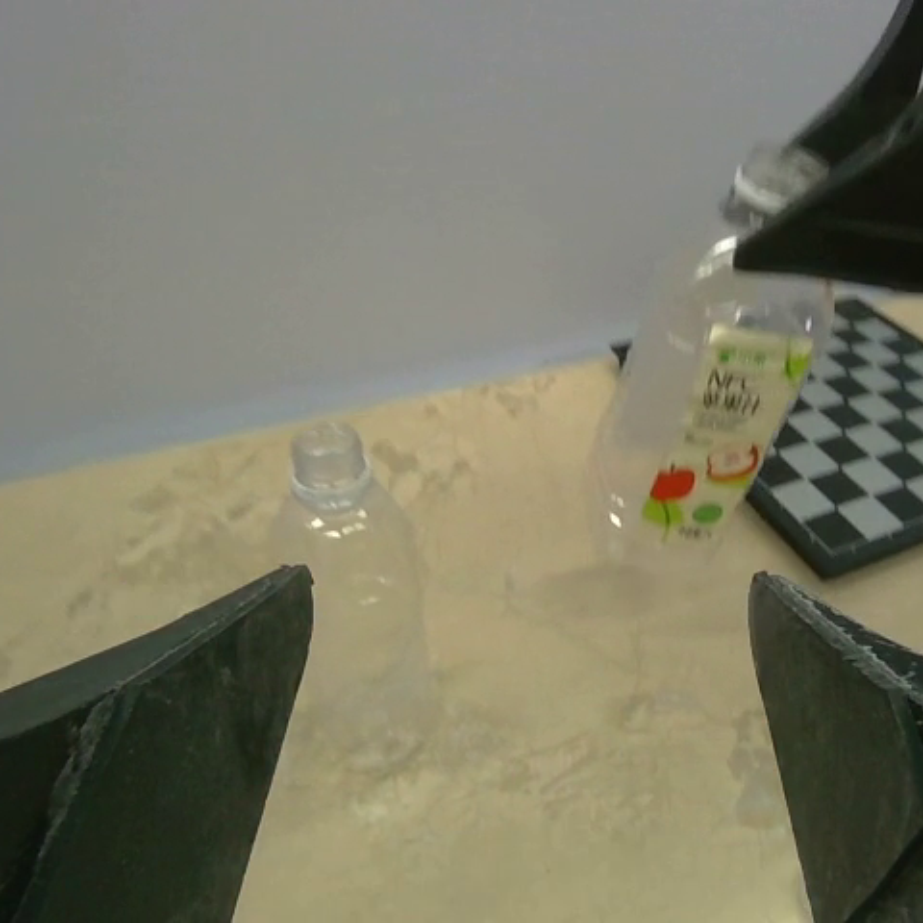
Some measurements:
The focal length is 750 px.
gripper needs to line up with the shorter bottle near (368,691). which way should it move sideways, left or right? left
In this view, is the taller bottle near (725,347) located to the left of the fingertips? No.
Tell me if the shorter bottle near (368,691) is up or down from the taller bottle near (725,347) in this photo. down
